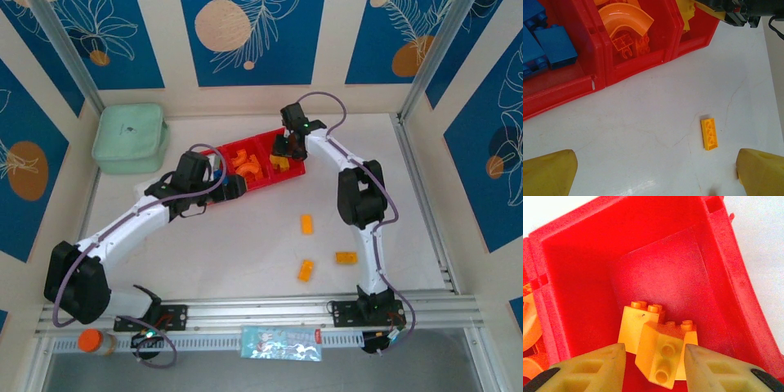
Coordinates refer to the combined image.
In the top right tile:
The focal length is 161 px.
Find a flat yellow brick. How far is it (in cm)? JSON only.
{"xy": [709, 133], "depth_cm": 33.8}
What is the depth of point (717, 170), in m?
0.36
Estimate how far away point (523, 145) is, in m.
0.18
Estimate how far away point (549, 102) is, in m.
0.17
